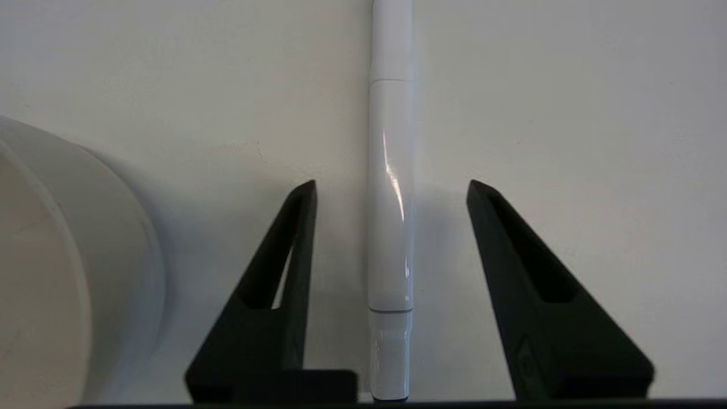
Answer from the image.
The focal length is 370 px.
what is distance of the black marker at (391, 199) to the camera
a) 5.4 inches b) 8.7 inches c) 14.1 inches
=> a
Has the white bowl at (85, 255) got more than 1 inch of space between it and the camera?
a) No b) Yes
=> b
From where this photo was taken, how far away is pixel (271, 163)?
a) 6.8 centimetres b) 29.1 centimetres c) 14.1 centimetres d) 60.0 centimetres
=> c
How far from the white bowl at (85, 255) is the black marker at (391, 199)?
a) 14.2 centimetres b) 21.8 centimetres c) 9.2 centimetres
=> c
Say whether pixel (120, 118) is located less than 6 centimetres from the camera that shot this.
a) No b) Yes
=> a
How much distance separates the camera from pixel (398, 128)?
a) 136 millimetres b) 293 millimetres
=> a
